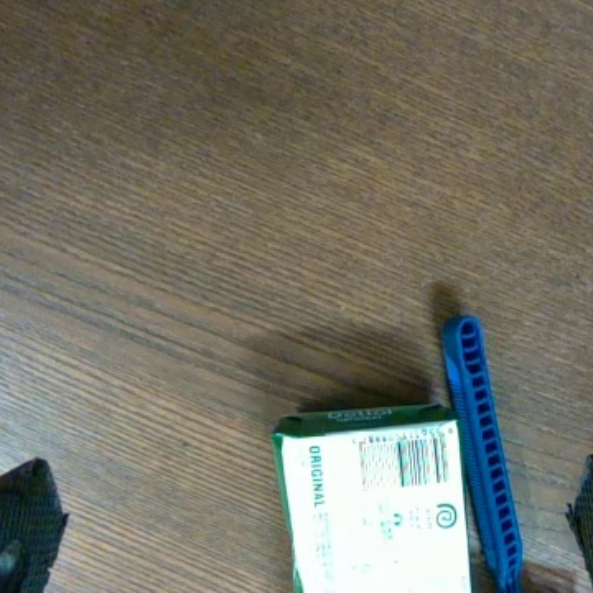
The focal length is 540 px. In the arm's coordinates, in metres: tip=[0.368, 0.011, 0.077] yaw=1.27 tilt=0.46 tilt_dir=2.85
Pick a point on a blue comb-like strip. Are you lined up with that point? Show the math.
Blue comb-like strip: at (462, 330)
Where the gripper would land: (320, 402)
Gap right in the picture ≈ 0.047 m
Gap up in the picture ≈ 0.024 m
Picture right, in the arm's axes = (cos(yaw), sin(yaw)) = (cos(1.27), sin(1.27)) = (0.296, 0.955)
Picture up, in the arm's axes = (-sin(yaw), cos(yaw)) = (-0.955, 0.296)
Move = gap right · picture right + gap up · picture up = 0.047 · (0.296, 0.955) + 0.024 · (-0.955, 0.296) = (-0.009, 0.052) m
New position = tip + move = (0.368, 0.011) + (-0.009, 0.052) = (0.359, 0.063) m
Length of the move = √((-0.009)² + 0.052²) = 0.053 m
Lined up (within 0.02 m)? 0.053 ≥ 0.02, so no
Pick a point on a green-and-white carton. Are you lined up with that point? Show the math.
Green-and-white carton: at (371, 480)
Where the gripper would land: (320, 402)
Gap right in the picture ≈ 0.015 m
Gap up in the picture ≈ -0.019 m
Picture right, in the arm's axes = (cos(yaw), sin(yaw)) = (cos(1.27), sin(1.27)) = (0.296, 0.955)
Picture up, in the arm's axes = (-sin(yaw), cos(yaw)) = (-0.955, 0.296)
Move = gap right · picture right + gap up · picture up = 0.015 · (0.296, 0.955) + (-0.019) · (-0.955, 0.296) = (0.023, 0.009) m
New position = tip + move = (0.368, 0.011) + (0.023, 0.009) = (0.391, 0.020) m
Length of the move = √(0.023² + 0.009²) = 0.025 m
Lined up (within 0.02 m)? 0.025 ≥ 0.02, so no
